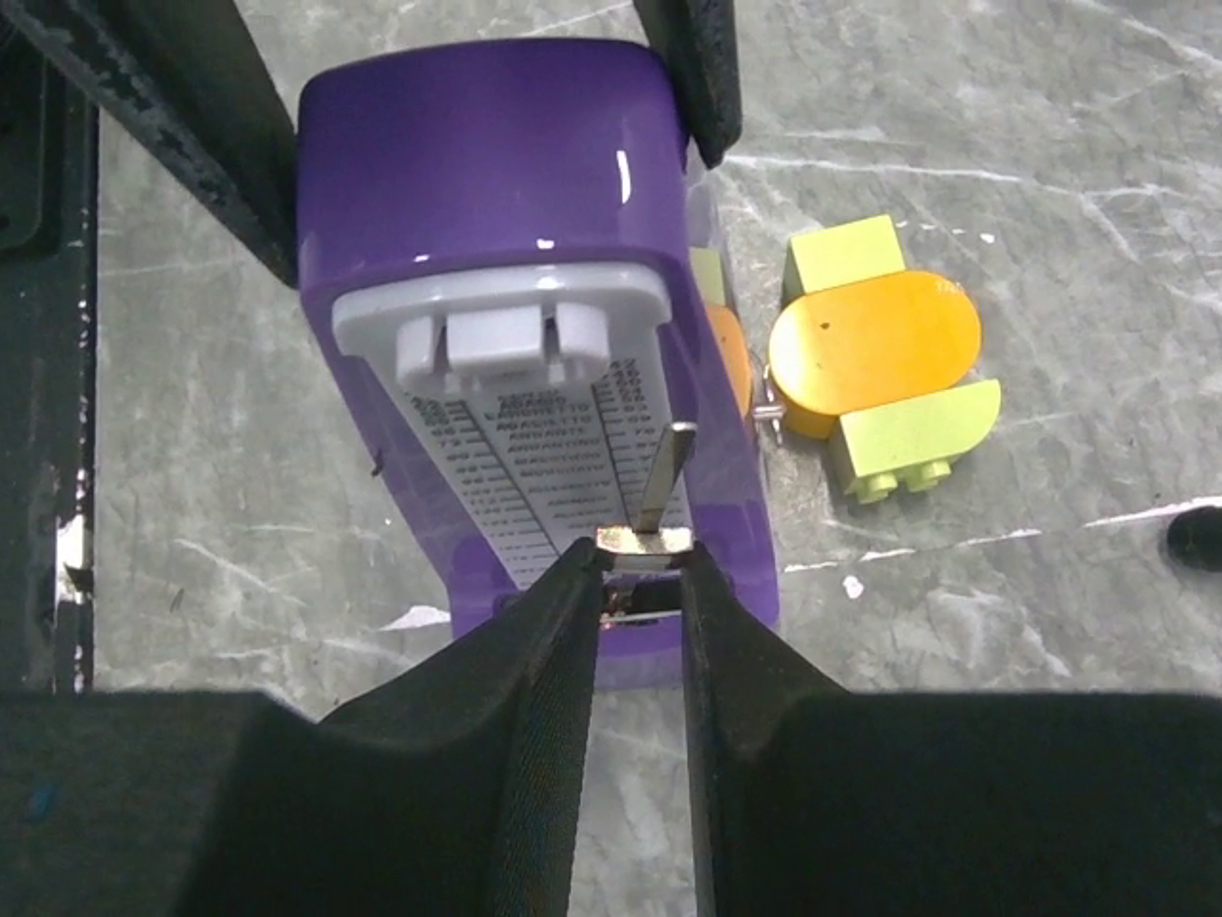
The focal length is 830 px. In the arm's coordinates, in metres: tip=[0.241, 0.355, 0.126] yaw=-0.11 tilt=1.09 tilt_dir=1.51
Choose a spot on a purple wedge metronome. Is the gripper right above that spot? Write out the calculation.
Purple wedge metronome: at (499, 190)
Where the gripper would land: (636, 558)
Gap right in the picture ≈ -0.003 m
Gap up in the picture ≈ 0.027 m
Picture right, in the arm's axes = (cos(yaw), sin(yaw)) = (cos(-0.11), sin(-0.11)) = (0.994, -0.110)
Picture up, in the arm's axes = (-sin(yaw), cos(yaw)) = (0.110, 0.994)
Move = gap right × picture right + gap up × picture up = -0.003 × (0.994, -0.110) + 0.027 × (0.110, 0.994) = (0.000, 0.027) m
New position = tip + move = (0.241, 0.355) + (0.000, 0.027) = (0.241, 0.382) m
Distance to move = √(0.000² + 0.027²) = 0.027 m
Lined up (within 0.02 m)? 0.027 ≥ 0.02, so no
